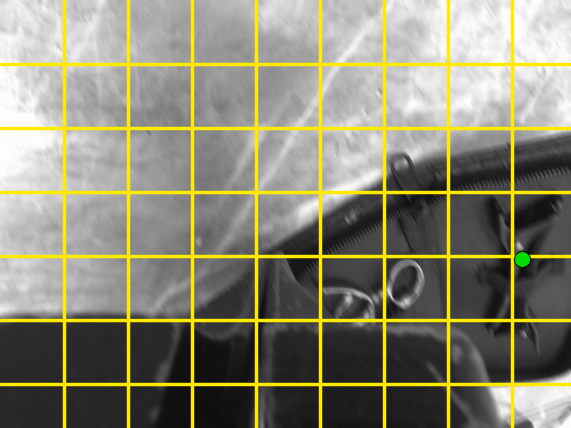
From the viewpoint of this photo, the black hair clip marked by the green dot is twenty centimetres away.
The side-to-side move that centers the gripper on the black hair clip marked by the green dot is fourteen centimetres right.
